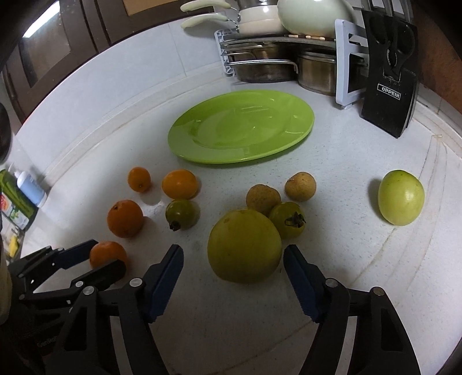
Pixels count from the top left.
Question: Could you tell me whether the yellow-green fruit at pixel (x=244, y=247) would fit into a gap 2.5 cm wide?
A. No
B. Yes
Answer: A

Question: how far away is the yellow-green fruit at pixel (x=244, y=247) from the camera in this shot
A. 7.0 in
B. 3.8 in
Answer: B

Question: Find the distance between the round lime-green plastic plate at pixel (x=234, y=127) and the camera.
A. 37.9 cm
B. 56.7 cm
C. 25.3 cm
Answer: C

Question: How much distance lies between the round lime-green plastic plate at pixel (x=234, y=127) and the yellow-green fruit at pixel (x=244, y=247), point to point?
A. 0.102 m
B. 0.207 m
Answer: B

